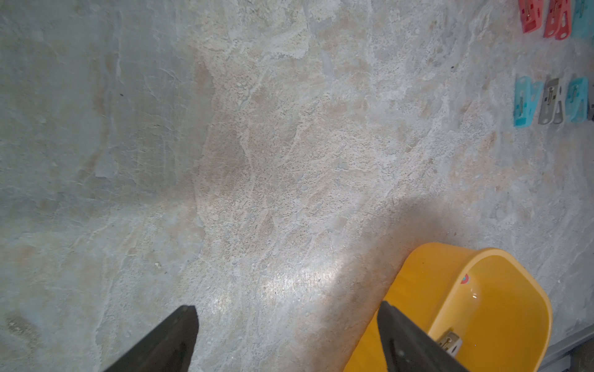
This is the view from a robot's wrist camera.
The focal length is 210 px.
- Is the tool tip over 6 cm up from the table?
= Yes.
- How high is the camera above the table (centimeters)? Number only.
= 18.7
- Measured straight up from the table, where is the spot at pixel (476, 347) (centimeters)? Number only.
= 2.2
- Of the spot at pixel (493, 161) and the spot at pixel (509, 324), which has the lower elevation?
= spot at pixel (493, 161)
